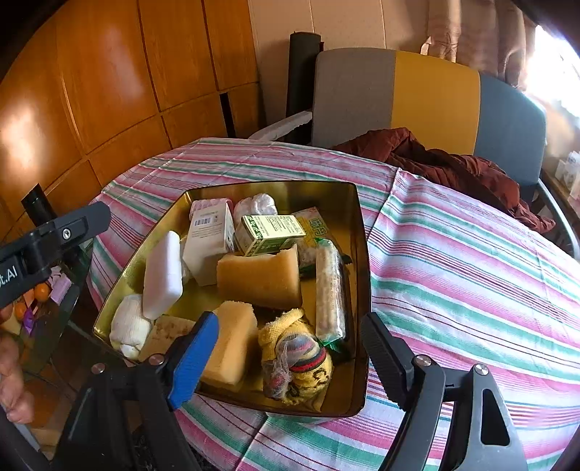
distance from camera to the point at column 397, row 391 (cm) ... 6.2
distance from camera to the point at column 301, row 199 (cm) ... 32.4
distance from camera to the point at column 473, row 234 (cm) ... 27.5
